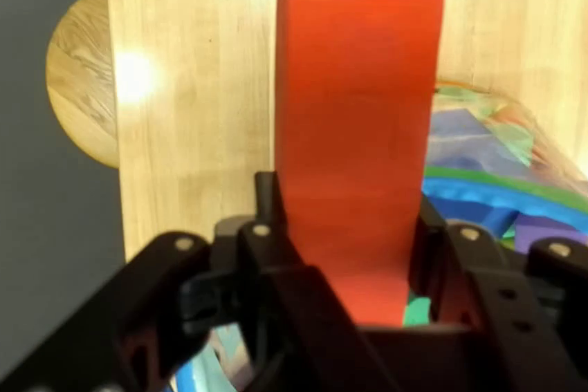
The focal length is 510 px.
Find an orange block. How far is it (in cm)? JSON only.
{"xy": [359, 25], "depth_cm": 11.9}
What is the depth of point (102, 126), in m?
1.001
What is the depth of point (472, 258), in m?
0.115
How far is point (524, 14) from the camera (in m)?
0.465
